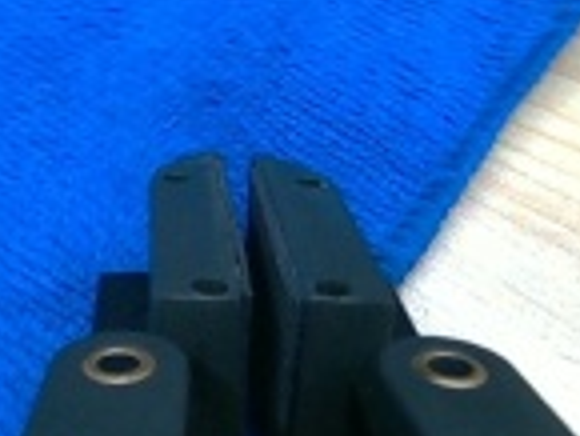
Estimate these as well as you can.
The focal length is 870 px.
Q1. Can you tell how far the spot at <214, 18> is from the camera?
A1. That's 137mm.

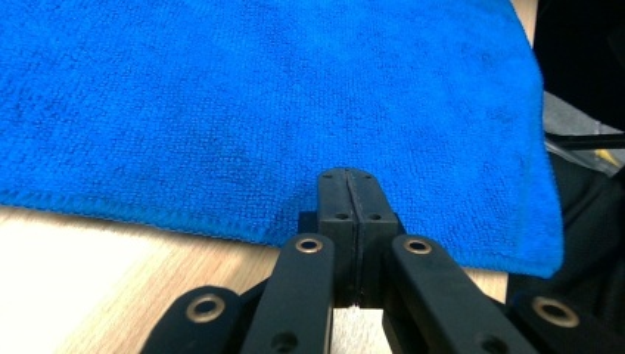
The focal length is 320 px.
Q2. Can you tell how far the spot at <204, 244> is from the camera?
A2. That's 118mm.

